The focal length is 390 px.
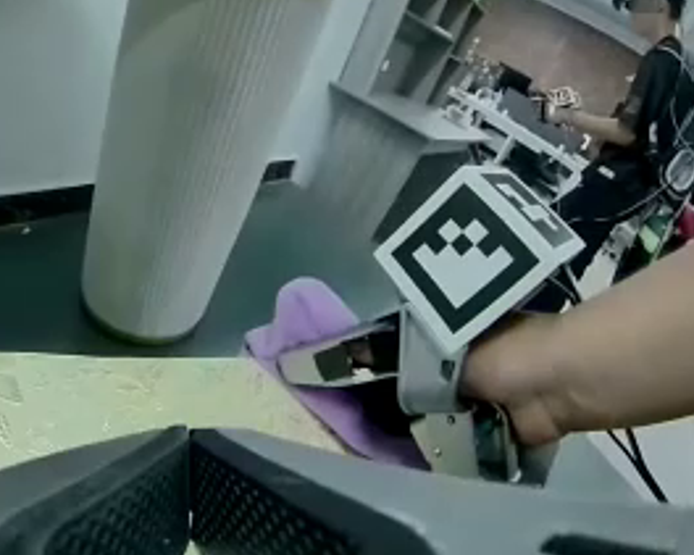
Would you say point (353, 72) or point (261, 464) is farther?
point (353, 72)

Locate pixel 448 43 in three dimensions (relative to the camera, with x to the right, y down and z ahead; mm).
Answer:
(529, -1044, 1757)

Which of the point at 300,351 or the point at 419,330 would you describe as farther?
the point at 300,351

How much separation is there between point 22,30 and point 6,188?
0.378 metres

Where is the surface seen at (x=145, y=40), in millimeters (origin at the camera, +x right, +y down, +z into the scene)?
(-233, -306, 404)

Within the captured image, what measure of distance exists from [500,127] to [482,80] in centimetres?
76.7

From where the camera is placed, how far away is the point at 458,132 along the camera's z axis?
1.789 meters

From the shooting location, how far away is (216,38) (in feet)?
1.325

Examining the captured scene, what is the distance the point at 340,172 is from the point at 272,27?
46.55 inches

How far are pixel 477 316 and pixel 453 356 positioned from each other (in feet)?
0.071

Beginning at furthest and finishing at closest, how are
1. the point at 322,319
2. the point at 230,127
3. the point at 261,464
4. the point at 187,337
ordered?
the point at 187,337
the point at 230,127
the point at 322,319
the point at 261,464

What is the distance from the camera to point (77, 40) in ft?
1.968

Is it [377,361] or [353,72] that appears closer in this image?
[377,361]

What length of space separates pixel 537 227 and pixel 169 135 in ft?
1.511

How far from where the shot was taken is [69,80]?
0.639 metres

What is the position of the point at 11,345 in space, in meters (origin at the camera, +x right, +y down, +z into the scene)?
(-0.594, 0.146, 0.546)

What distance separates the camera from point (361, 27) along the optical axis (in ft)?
4.456

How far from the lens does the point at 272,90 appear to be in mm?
502

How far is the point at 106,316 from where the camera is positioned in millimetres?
676

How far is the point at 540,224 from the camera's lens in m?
0.196

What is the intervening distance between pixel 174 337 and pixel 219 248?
0.243 meters

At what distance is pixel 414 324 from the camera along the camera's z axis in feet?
0.697

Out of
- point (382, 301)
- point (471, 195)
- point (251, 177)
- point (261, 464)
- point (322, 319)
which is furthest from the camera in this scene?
point (382, 301)
